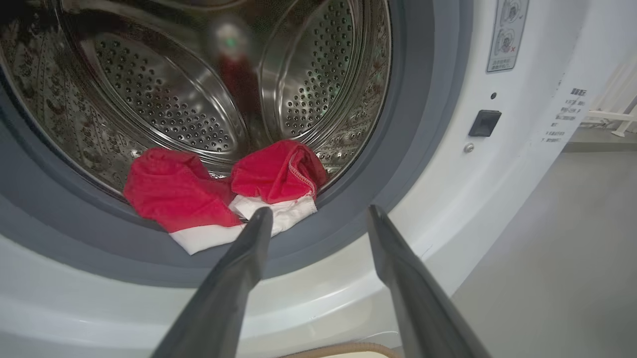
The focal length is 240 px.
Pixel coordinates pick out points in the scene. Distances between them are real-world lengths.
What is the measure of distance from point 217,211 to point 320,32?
36.9 centimetres

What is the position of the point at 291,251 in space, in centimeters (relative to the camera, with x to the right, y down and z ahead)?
(-2.6, 8.0, 24.2)

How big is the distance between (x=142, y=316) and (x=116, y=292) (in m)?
0.047

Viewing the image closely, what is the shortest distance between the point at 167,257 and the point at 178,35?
36.2cm

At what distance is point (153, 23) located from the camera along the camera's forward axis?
0.371m

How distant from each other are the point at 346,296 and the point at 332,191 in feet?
0.430

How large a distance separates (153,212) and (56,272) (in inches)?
3.25

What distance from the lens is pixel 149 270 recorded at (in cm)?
20.8

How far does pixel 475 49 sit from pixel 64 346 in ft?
1.385

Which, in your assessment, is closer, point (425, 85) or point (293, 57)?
point (425, 85)

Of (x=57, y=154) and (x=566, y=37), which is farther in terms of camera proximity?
(x=57, y=154)

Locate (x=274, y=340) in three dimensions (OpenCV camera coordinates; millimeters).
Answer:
(-54, 215, 303)

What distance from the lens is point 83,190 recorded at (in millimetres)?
206

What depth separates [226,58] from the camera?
43.1 centimetres

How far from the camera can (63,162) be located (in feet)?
0.655

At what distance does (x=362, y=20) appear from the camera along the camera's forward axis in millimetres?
430

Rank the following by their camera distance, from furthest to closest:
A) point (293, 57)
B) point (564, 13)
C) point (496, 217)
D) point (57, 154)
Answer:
point (293, 57) > point (496, 217) > point (57, 154) > point (564, 13)

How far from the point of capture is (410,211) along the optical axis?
242mm

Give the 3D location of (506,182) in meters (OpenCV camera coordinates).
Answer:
(0.175, 0.011, 0.221)

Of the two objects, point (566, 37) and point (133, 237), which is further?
point (133, 237)

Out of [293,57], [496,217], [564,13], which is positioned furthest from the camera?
[293,57]

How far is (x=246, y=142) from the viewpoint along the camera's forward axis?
0.538 metres

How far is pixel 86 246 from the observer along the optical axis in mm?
178
